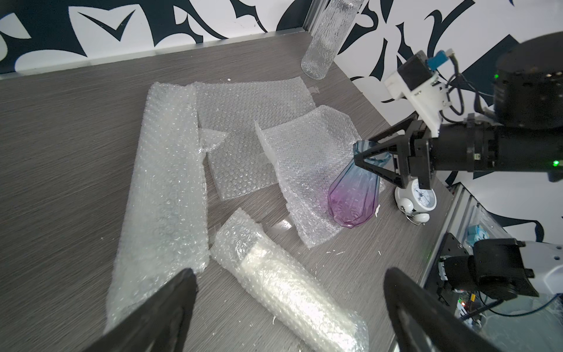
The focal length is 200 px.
### Any idea how far the loose strip near x=164, y=182 is from the spot at x=70, y=96? No need to be exact.
Looks like 265 millimetres.

### How far is the spot at x=291, y=199 from where the picture was taken? No need to be exact.
The depth is 393 millimetres.

### I wonder if the loose strip near x=164, y=182 is further away from the camera than the spot at x=296, y=231. (yes/no)
no

